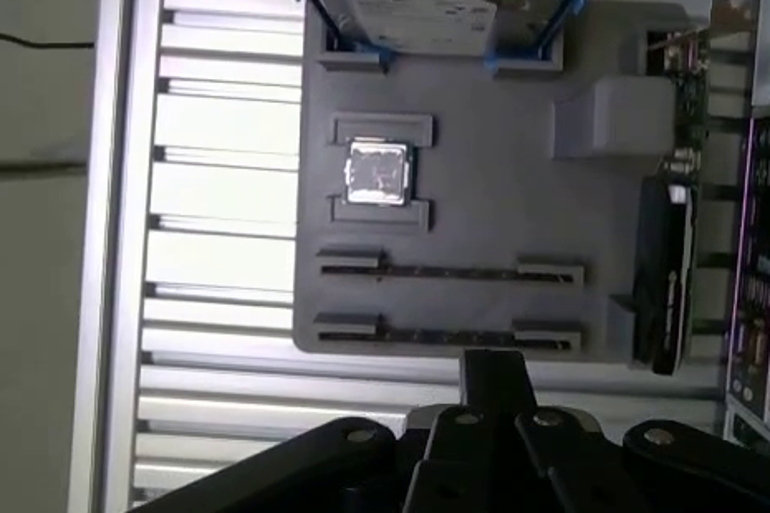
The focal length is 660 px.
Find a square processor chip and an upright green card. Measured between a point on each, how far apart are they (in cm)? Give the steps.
Square processor chip: pixel (376, 174), depth ≈ 35.5 cm
Upright green card: pixel (669, 263), depth ≈ 29.7 cm
Difference across the image ≈ 14.5 cm
Depth difference = 35.5 − 29.7 = 5.8 cm
Total distance = √(difference across the image² + depth difference²) = √(14.5² + 5.8²) = 15.6 cm
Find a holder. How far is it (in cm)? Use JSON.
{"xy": [479, 202], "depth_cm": 36.7}
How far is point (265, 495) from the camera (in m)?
0.09
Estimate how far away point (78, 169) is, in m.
0.70
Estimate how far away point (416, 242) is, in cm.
36.7
